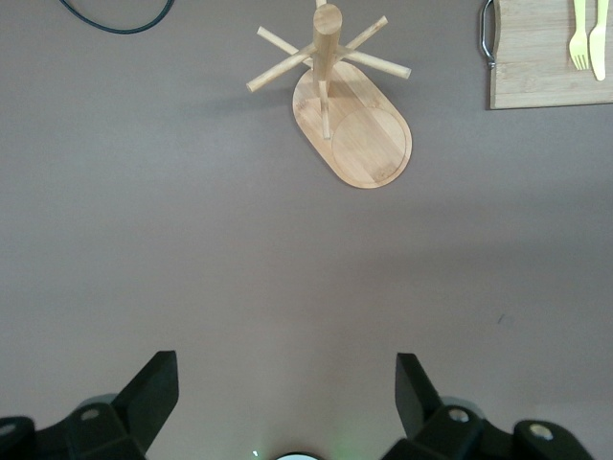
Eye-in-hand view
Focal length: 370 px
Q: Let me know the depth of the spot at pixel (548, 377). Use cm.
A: I'd say 67.4 cm.
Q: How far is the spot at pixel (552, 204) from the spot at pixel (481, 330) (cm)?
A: Roughly 24.6 cm in a straight line.
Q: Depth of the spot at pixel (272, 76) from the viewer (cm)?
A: Depth: 34.2 cm.
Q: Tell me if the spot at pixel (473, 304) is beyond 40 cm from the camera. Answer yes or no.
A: Yes
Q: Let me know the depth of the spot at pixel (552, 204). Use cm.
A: The spot at pixel (552, 204) sits about 61.9 cm away.
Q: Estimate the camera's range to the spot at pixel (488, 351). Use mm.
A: Maybe 666 mm.
